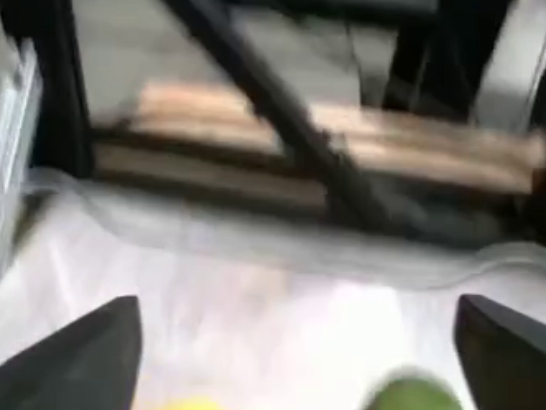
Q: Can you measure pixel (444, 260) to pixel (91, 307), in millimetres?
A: Approximately 236 mm.
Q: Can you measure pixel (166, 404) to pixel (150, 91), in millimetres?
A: Approximately 302 mm.
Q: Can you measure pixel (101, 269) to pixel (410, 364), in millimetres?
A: Approximately 197 mm.
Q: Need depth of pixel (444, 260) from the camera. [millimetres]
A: The camera is 370 mm from pixel (444, 260).
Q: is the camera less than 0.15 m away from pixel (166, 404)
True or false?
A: false
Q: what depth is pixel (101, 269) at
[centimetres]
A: Estimated at 33.5 cm.
